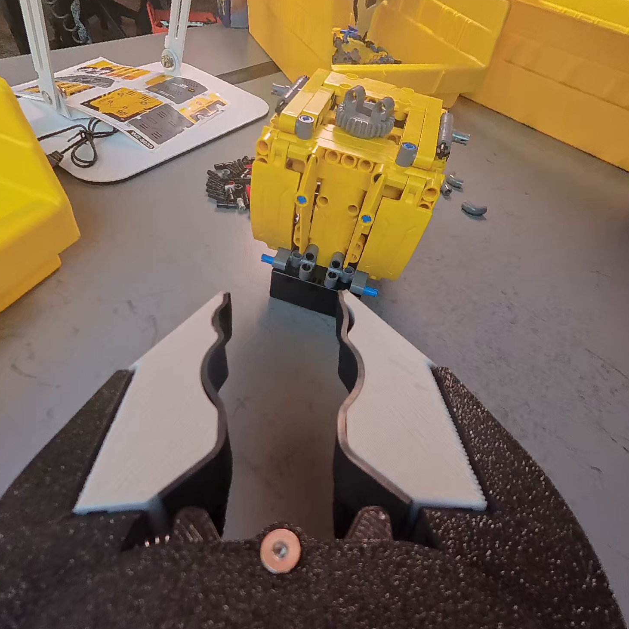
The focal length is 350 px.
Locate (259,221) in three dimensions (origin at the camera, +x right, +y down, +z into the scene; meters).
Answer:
(-0.032, -0.051, 0.192)

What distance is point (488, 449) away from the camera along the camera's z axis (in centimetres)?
7.4

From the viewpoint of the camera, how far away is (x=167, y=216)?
0.863ft

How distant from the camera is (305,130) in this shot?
0.164m

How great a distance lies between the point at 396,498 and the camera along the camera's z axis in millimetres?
64

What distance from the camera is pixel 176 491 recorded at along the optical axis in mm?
61

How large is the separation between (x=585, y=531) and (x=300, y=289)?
0.625ft

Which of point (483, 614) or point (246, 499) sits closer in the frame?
point (483, 614)

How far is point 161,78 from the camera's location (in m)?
0.372

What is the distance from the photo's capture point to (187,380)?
8.6 centimetres

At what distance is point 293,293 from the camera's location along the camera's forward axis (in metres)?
0.222

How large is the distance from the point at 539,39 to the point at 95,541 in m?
0.566

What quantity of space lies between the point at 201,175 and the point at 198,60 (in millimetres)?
255

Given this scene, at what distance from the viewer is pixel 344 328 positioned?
121 mm

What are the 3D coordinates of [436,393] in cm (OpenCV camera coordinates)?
(3.0, 2.0, 8.8)

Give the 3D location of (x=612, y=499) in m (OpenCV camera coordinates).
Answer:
(0.153, 0.096, 0.187)

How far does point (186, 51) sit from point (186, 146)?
0.242 metres

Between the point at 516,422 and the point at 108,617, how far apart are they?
0.218 meters

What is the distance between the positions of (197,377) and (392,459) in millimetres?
51
